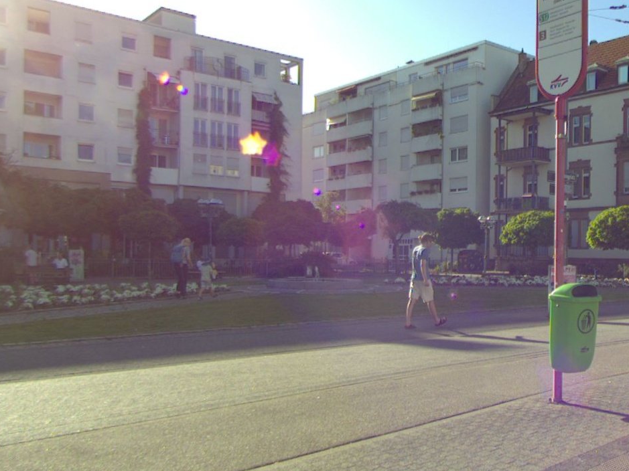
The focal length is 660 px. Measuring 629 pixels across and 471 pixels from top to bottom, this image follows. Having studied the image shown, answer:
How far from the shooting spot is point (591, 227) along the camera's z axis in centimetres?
4016

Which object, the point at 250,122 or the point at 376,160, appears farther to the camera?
the point at 376,160

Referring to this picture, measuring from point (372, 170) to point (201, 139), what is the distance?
19.6 metres

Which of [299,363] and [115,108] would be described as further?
[115,108]

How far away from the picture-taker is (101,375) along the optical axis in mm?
8346

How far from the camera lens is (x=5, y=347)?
10.5 m

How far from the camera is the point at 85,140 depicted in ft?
169

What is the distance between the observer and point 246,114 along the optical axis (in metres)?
57.7

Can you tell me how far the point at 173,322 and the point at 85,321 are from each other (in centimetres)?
170

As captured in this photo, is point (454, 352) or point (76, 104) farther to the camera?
point (76, 104)

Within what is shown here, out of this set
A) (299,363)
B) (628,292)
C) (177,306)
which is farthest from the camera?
(628,292)

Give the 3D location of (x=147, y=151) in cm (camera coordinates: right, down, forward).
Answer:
(-1250, -616, 5343)

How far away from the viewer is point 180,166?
179 feet

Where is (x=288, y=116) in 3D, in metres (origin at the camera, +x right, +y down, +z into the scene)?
(-2.15, -10.18, 60.62)

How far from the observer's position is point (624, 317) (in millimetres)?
14912

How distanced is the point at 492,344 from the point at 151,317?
751 cm

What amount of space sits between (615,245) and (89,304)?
40.8 metres

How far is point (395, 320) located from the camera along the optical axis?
13995mm

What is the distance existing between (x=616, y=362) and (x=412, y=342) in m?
3.69

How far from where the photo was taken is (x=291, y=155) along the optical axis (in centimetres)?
6088

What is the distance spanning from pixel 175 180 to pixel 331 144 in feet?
93.0

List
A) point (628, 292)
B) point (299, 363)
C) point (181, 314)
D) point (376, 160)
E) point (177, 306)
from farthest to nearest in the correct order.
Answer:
point (376, 160) → point (628, 292) → point (177, 306) → point (181, 314) → point (299, 363)

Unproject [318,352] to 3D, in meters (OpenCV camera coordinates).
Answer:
(0.08, 1.66, 9.83)
